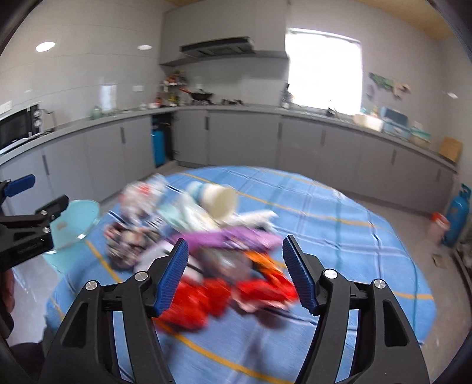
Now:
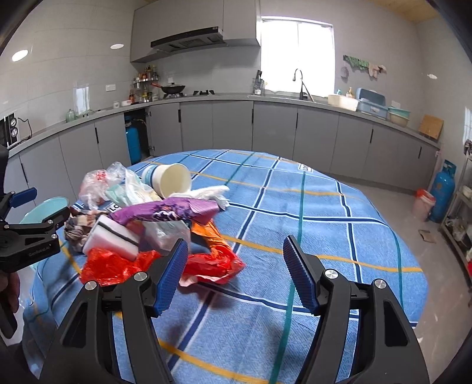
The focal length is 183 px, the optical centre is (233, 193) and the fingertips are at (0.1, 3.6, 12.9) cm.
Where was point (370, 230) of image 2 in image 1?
[395, 260]
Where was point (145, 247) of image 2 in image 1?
[207, 273]
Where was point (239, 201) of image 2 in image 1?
[284, 226]
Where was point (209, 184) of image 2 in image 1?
[253, 206]
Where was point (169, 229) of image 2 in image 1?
[231, 256]
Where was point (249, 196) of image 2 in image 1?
[292, 222]
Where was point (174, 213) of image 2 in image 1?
[242, 244]
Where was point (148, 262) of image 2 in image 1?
[215, 289]
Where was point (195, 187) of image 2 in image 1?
[241, 210]
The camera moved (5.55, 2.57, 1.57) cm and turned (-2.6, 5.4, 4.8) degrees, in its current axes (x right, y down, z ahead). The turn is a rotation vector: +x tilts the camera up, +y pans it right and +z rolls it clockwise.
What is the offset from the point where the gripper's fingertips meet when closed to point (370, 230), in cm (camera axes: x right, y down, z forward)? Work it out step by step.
Match in image 1: (395, 260)
Lens distortion: too large to triangulate
Depth ≈ 21.3 cm
Right of the camera ≈ 20.6 cm
Down from the camera ≈ 5.5 cm
Offset = (right, down, depth) − fingertips = (20.6, 5.5, 21.3) − (0.1, 3.6, 12.9) = (20.5, 1.9, 8.4) cm
Would the fingertips close on that exact spot? no
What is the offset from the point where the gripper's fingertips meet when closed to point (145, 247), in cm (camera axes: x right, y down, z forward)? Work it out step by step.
Match in image 1: (207, 273)
Lens distortion: too large to triangulate
Depth ≈ 18.4 cm
Right of the camera ≈ -10.0 cm
Down from the camera ≈ 6.0 cm
Offset = (right, down, depth) − fingertips = (-10.0, 6.0, 18.4) − (0.1, 3.6, 12.9) = (-10.1, 2.4, 5.5) cm
Would the fingertips close on that exact spot? no
